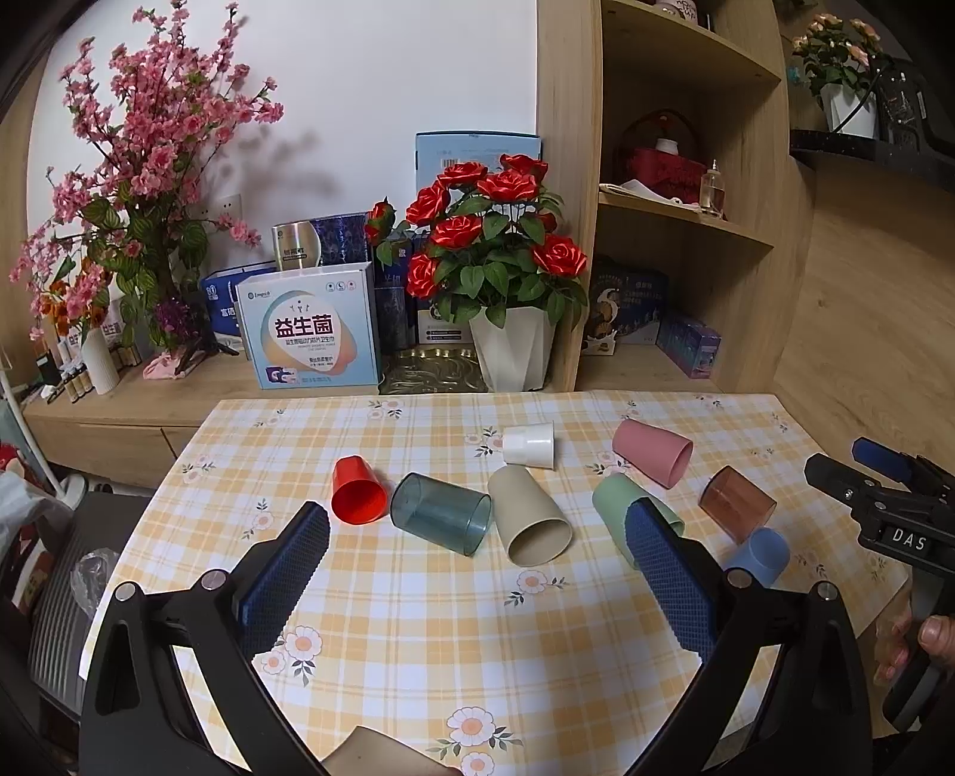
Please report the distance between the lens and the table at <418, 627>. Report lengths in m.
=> 0.30 meters.
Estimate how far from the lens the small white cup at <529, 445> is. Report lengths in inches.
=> 18 inches.
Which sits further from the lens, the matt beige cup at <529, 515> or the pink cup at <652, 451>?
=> The pink cup.
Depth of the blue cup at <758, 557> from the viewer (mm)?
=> 232 millimeters.
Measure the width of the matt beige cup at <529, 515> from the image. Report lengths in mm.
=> 64 millimeters.
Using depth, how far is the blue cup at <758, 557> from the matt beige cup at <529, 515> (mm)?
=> 231 millimeters.
